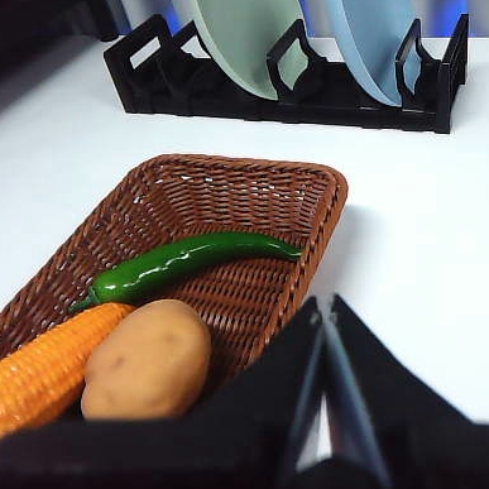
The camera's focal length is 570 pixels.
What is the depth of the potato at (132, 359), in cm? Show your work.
Physical size ≈ 7.1 cm
Opposite edges: (89, 359), (209, 359)
Size in the image = 209 − 89 = 120 px
Distance from the camera = focal length × physical size / size in the image = 570 × 7.1 / 120 = 33.7 cm
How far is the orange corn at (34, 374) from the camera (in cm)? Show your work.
Physical size ≈ 4.5 cm
Opposite edges: (19, 349), (59, 414)
Size in the image = √((59 − 19)² + (414 − 349)²) = 76 px
Distance from the camera = focal length × physical size / size in the image = 570 × 4.5 / 76 = 33.8 cm
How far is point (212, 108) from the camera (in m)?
0.685
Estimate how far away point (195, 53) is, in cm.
83.5
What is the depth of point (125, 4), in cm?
89.0
